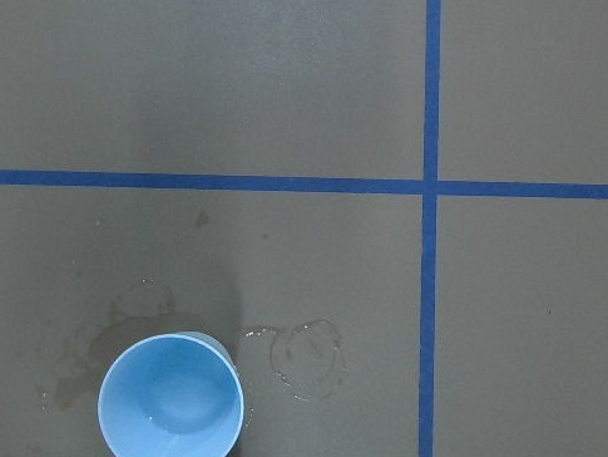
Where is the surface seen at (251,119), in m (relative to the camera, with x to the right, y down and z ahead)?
(-0.036, -0.074, 0.394)

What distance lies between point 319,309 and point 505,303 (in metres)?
0.13

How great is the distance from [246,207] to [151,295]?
88mm

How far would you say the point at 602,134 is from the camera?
40.8 centimetres

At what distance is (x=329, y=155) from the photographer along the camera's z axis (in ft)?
1.30

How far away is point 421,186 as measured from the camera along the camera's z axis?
40.0 cm

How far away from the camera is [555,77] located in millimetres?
407

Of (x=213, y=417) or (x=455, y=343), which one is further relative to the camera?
(x=455, y=343)

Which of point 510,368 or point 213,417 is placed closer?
point 213,417

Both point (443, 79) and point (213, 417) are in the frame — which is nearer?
point (213, 417)

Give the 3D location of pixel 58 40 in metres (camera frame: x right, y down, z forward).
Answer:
(-0.168, -0.129, 0.387)

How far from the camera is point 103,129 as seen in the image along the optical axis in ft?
1.27

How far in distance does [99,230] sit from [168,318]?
76 mm

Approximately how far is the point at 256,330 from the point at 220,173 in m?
0.11

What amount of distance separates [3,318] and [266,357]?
0.18 m

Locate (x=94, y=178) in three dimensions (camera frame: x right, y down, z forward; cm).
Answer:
(-14.2, -3.4, 38.6)

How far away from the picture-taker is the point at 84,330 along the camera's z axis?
38.3cm

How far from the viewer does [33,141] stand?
384 millimetres

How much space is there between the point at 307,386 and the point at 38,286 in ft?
0.64

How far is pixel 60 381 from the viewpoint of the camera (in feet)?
1.25

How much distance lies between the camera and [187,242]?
1.276ft
